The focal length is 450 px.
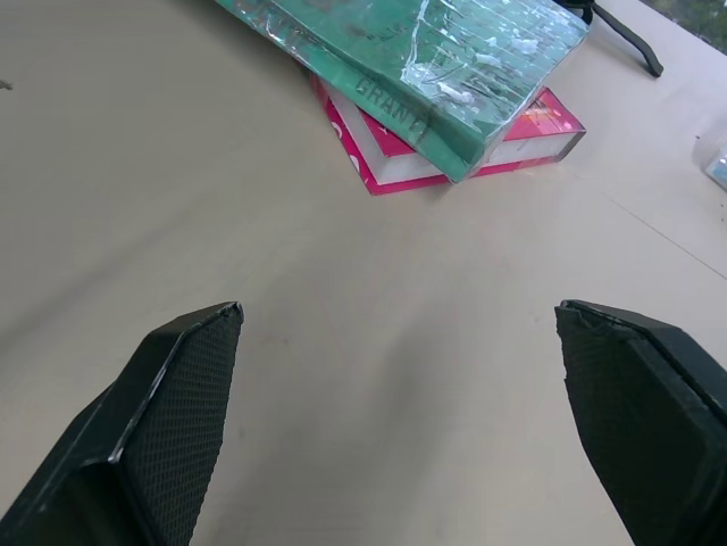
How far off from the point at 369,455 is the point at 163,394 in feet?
0.330

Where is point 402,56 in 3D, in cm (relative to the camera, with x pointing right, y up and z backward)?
(2.2, 10.6, -21.8)

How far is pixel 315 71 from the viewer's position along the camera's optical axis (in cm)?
21.8

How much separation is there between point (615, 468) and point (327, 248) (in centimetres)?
14.3

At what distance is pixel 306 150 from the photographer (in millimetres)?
230

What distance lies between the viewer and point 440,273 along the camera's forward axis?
21.1 cm

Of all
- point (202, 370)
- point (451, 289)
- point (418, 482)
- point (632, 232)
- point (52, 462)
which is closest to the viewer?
point (52, 462)

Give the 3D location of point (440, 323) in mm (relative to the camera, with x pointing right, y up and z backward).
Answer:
(35, -22, -191)

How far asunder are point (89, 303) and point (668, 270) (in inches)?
12.60

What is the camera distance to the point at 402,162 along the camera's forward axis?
0.712 ft

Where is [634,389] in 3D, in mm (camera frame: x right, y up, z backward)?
(44, -19, -70)

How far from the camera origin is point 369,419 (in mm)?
157

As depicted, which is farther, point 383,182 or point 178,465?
point 383,182

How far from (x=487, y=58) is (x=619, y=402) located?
21.4 centimetres

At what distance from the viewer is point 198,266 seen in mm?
170

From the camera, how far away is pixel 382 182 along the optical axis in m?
0.225

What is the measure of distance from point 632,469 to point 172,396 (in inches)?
2.86

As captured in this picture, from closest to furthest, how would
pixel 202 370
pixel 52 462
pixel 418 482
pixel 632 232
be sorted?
pixel 52 462
pixel 202 370
pixel 418 482
pixel 632 232

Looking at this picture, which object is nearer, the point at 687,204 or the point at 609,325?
the point at 609,325

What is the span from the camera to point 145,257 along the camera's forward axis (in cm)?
16.5

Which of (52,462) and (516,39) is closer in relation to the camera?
(52,462)

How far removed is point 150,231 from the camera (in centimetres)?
17.2

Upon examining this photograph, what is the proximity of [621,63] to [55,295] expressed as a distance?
20.50 inches
